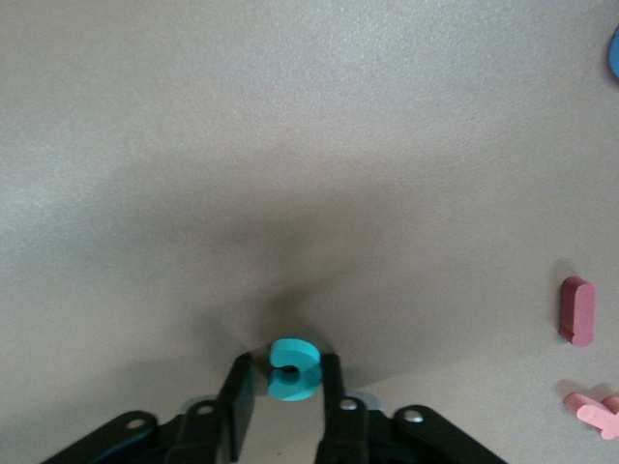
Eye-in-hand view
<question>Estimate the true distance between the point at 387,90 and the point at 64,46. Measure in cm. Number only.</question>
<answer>10.7</answer>
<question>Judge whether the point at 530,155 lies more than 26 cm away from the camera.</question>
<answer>No.</answer>
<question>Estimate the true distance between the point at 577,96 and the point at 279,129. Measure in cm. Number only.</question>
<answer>10.5</answer>
